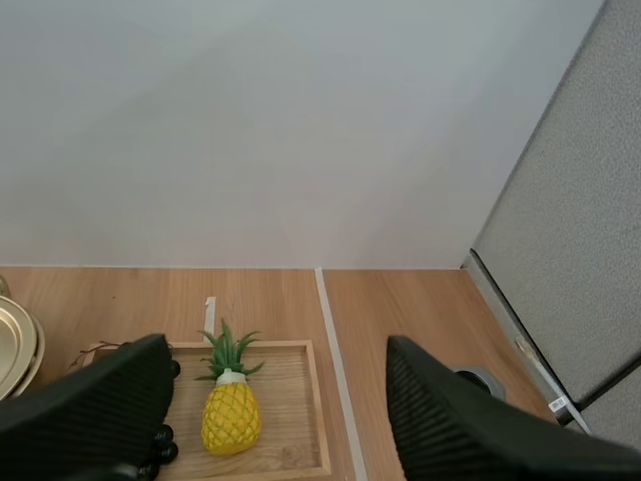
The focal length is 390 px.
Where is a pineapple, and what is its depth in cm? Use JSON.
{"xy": [232, 423], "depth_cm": 36.4}
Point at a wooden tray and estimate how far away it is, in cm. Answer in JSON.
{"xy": [290, 450], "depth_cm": 40.6}
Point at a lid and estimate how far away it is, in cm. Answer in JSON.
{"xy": [18, 338], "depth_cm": 38.8}
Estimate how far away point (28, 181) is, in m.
0.456
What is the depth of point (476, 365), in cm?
53.3
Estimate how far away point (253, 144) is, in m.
0.469
